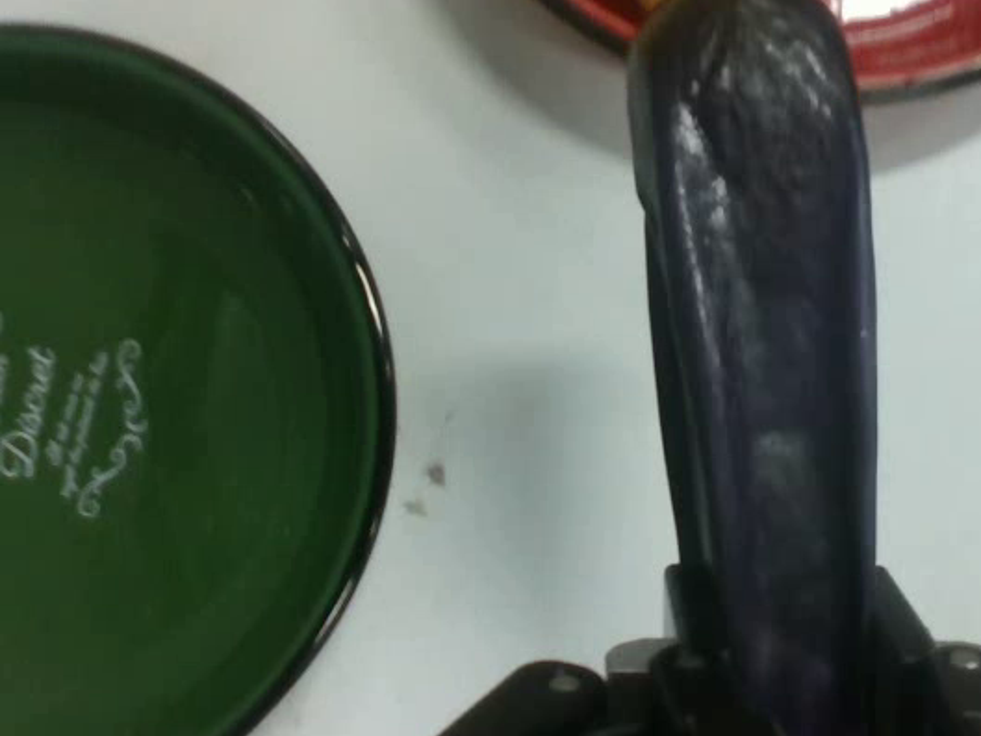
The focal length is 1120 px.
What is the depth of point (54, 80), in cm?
31.9
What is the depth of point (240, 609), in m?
0.317
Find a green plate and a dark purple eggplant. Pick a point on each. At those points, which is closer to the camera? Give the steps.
Green plate: at (199, 397), depth ≈ 32.7 cm
Dark purple eggplant: at (751, 171), depth ≈ 14.9 cm
Depths: 14.9 < 32.7
Answer: dark purple eggplant
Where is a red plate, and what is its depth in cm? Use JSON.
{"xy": [917, 36], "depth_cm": 32.5}
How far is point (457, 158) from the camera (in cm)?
33.9
